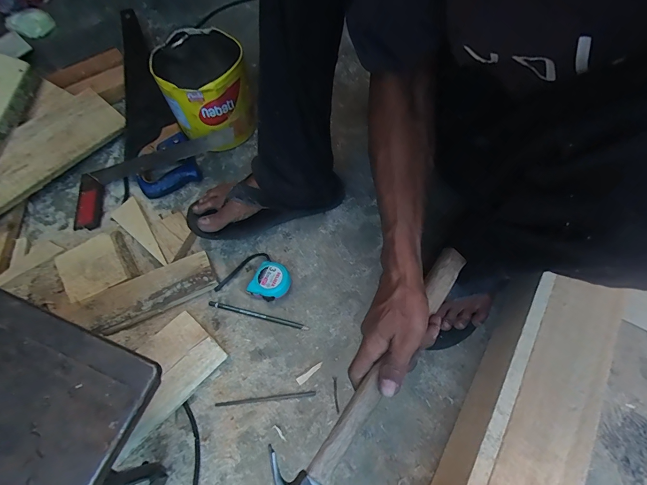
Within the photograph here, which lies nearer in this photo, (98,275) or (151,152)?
(98,275)

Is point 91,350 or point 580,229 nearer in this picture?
point 580,229

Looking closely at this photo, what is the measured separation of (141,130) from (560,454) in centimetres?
82.6

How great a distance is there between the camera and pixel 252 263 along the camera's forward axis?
570mm

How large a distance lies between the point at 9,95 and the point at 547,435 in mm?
937

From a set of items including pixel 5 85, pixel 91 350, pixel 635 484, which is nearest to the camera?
pixel 91 350

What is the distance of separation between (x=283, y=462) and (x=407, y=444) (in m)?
0.168

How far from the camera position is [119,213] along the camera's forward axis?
577mm

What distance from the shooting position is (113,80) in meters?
0.715

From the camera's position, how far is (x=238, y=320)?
0.528 metres

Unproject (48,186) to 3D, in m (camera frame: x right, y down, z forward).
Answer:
(-0.493, -0.100, 0.605)

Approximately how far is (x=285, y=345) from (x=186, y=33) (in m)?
0.552

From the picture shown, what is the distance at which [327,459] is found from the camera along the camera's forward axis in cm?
33.1

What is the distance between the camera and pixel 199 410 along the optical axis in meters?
0.471

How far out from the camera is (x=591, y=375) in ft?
1.341

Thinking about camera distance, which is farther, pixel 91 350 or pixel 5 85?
pixel 5 85

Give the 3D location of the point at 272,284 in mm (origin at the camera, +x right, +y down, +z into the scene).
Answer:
(-79, 65, 521)

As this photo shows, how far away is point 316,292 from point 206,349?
18.4cm

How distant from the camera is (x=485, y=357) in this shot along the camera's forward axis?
50.1cm

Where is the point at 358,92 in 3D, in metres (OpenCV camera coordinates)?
(0.076, -0.333, 0.748)

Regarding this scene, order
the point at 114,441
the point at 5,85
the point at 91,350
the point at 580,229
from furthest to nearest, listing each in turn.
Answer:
the point at 5,85 → the point at 91,350 → the point at 114,441 → the point at 580,229

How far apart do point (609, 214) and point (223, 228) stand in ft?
1.528

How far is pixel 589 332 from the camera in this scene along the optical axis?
0.434 meters
